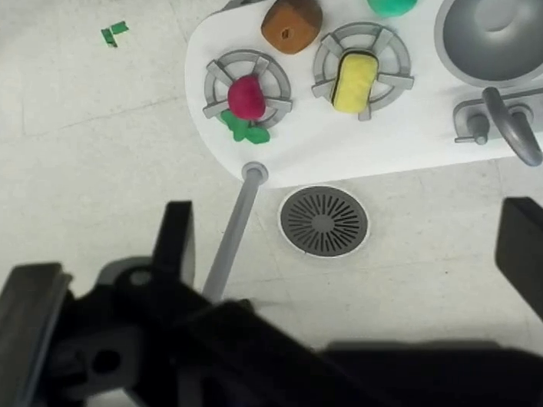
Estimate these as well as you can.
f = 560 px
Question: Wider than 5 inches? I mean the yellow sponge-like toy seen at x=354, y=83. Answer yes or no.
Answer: No

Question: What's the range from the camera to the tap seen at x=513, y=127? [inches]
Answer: 24.4 inches

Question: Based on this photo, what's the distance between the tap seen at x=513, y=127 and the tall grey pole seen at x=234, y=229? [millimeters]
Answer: 405 millimeters

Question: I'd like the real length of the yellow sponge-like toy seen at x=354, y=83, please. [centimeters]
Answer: 8.3 centimeters

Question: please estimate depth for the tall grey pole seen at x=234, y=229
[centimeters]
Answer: 83.6 centimeters

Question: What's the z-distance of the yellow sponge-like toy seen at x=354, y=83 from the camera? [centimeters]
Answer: 75.8 centimeters

